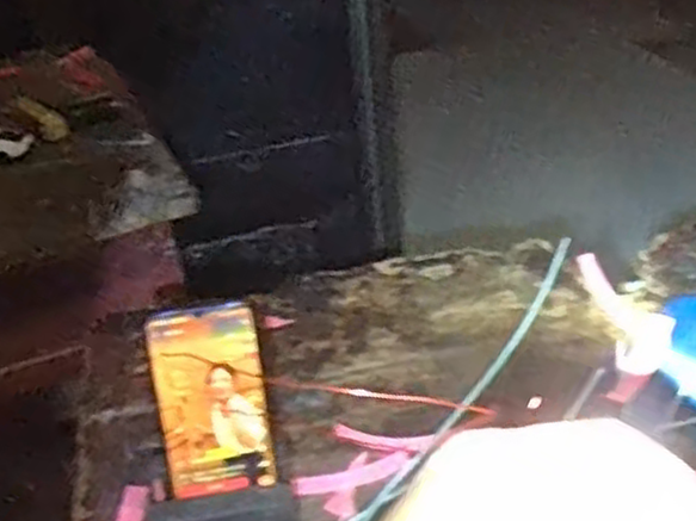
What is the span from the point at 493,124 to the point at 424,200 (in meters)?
0.27

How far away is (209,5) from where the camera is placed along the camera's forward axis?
1.19 metres

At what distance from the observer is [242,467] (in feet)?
2.08

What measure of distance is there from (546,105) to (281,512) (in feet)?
5.99

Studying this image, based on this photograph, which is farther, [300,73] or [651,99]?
[651,99]

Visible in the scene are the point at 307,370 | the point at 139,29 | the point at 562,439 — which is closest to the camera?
the point at 562,439

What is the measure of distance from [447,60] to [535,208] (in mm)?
446

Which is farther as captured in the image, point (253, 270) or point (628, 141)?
point (628, 141)

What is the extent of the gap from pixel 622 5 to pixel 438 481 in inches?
84.68

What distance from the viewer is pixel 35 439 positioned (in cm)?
107.1

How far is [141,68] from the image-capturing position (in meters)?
1.19

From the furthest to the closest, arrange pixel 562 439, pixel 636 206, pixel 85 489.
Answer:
1. pixel 636 206
2. pixel 85 489
3. pixel 562 439

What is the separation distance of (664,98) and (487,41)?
470 mm

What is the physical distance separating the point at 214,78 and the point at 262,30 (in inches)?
3.81

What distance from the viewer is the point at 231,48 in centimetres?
124.2

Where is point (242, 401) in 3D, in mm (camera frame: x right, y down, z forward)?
(-74, 100, 618)

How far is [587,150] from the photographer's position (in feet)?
7.40

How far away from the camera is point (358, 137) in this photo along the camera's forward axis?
4.576 ft

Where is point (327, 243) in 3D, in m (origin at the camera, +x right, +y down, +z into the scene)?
(-0.034, -0.028, 1.451)

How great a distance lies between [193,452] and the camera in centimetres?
62.7

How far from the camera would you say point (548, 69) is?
2.25 meters

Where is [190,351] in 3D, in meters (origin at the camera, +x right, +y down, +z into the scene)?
(-0.109, 0.063, 0.604)
